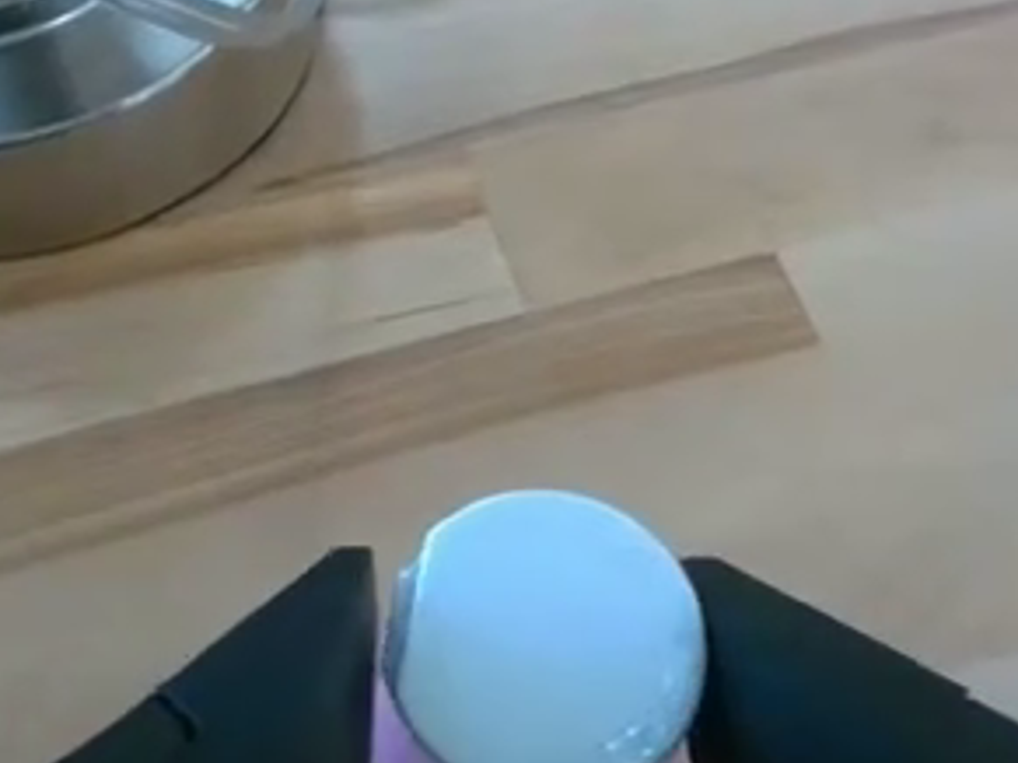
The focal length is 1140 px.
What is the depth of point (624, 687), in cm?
9.1
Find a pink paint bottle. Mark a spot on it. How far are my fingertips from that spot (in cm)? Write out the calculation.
Where the fingertips would meet: pixel (527, 601), depth ≈ 11.0 cm
Pink paint bottle: pixel (540, 649), depth ≈ 9.3 cm
Forward = object depth − fingertip depth = 9.3 − 11.0 = -1.7 cm
Right of the fingertips ≈ 0.0 cm
Down from the fingertips ≈ 0.1 cm
Total distance = √(forward² + right² + down²) = √((-1.7)² + 0.0² + 0.1²) = 1.7 cm
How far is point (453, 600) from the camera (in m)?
0.095
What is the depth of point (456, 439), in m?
0.212
